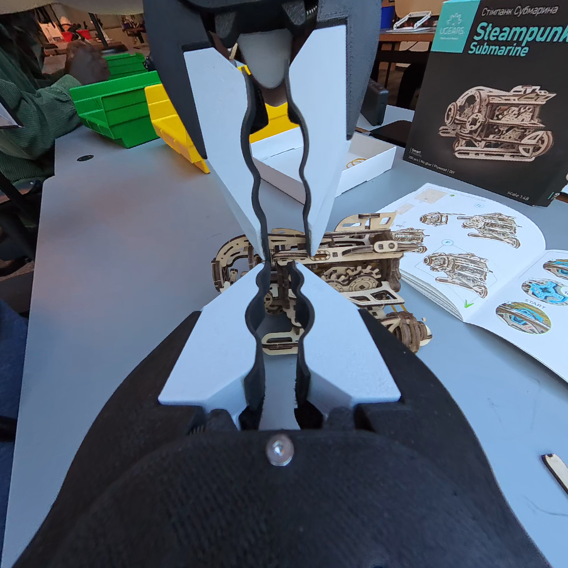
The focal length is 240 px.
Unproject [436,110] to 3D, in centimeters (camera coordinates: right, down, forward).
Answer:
(20.6, -23.4, 32.1)

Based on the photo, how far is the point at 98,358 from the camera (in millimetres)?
206

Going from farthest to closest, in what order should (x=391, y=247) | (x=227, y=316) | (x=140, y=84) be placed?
(x=140, y=84) > (x=391, y=247) > (x=227, y=316)

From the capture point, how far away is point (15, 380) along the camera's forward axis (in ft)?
0.676

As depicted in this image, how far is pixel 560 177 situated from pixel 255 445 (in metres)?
0.401

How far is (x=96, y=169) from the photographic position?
1.604 feet

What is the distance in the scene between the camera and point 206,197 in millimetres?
372

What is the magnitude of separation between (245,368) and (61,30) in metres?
5.195

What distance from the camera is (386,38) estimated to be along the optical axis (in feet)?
4.803

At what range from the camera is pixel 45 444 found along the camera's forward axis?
0.166 metres

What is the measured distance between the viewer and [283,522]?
0.041 metres

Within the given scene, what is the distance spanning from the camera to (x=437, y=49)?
0.946 feet

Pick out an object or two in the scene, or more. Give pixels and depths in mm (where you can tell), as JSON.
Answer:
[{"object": "open instruction booklet", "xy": [491, 261], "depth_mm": 222}, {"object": "white tray", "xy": [369, 159]}, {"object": "black kit box", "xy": [491, 107], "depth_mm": 275}]

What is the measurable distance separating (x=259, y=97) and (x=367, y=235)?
107mm

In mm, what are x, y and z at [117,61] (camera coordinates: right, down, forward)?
(-734, -979, 1051)

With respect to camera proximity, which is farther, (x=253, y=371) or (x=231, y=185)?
(x=231, y=185)

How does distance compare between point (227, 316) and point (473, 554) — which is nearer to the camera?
point (473, 554)

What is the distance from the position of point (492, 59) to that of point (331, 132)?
0.980 ft
